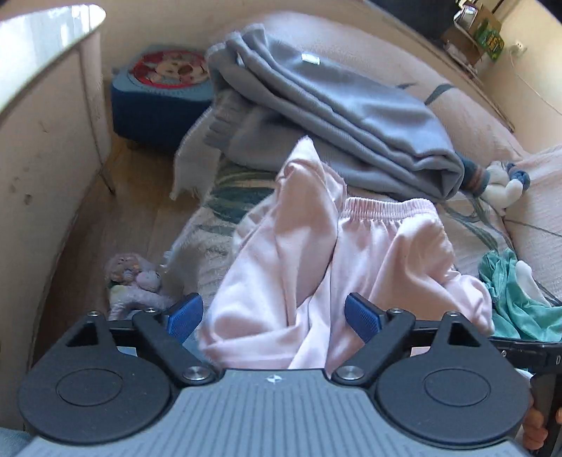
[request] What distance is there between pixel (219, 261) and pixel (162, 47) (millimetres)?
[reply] approx 660 millimeters
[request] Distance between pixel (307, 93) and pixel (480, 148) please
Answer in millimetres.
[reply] Approximately 461 millimeters.
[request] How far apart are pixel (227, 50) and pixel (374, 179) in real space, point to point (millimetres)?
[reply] The distance is about 186 millimeters.
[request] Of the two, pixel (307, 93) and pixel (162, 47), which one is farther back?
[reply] Pixel (162, 47) is farther.
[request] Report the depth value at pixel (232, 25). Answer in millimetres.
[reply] Roughly 481 millimeters from the viewpoint.
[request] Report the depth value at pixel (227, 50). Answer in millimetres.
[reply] That's 195 millimeters.
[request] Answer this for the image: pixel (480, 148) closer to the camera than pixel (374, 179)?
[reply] no
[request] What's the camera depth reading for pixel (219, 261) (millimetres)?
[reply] I'd estimate 217 millimeters.
